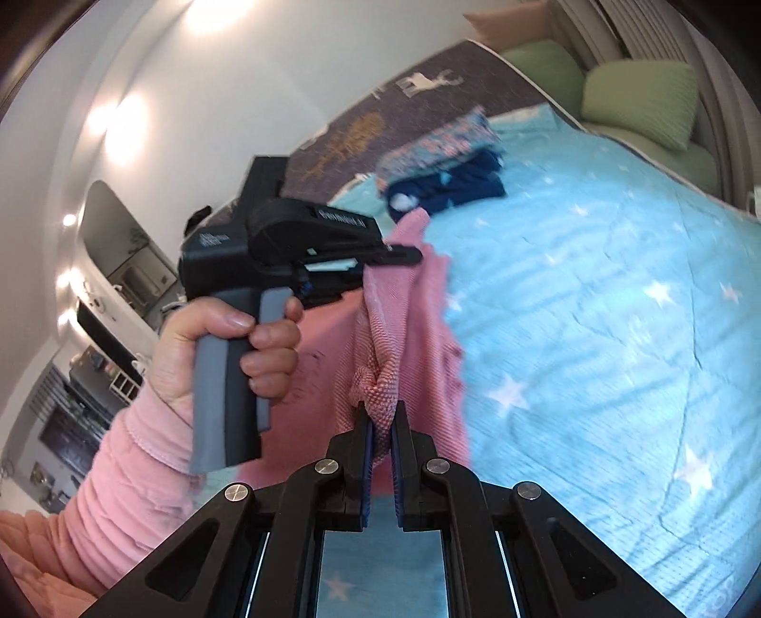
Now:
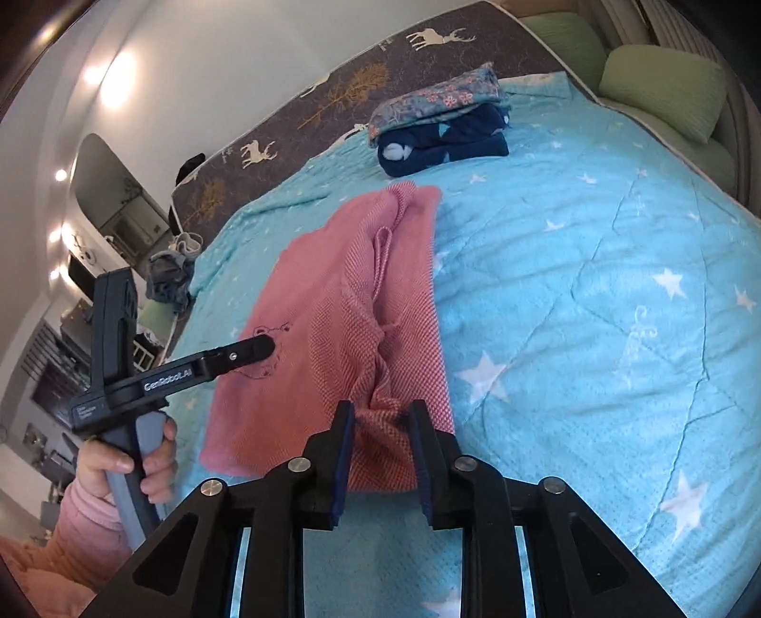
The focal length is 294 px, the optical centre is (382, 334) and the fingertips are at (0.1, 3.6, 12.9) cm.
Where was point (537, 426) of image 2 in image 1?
[559, 427]
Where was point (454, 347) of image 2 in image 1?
[479, 372]
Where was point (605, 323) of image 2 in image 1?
[604, 337]
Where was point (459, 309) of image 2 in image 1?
[480, 341]
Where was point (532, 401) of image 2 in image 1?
[552, 408]
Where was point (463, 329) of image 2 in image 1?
[486, 357]
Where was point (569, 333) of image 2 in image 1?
[576, 349]
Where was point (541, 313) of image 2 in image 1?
[550, 336]
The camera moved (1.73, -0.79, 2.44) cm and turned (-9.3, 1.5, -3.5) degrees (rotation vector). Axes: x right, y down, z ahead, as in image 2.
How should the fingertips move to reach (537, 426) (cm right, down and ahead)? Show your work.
Same point in image 1: (559, 427)
Lens distortion: too large to triangulate
Estimated depth ≈ 11.0 cm
Right of the camera ≈ 6.7 cm
Down from the camera ≈ 4.0 cm
From the fingertips = (right, down, depth) - fingertips = (6.7, 4.0, 11.0) - (0.1, 3.6, 12.9) = (6.6, 0.4, -1.9) cm
Between the fingers? no
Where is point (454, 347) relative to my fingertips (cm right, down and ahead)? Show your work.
Same point in image 1: (479, 372)
Lens distortion: too large to triangulate
Estimated depth ≈ 15.9 cm
Right of the camera = (x - centre x) · depth / focal length = (454 - 382) · 15.9 / 294 = 3.9 cm
Down from the camera = (y - centre y) · depth / focal length = (347 - 334) · 15.9 / 294 = 0.7 cm
From the fingertips = (right, down, depth) - fingertips = (3.9, 0.7, 15.9) - (0.1, 3.6, 12.9) = (3.8, -2.9, 3.0) cm
Between the fingers? no
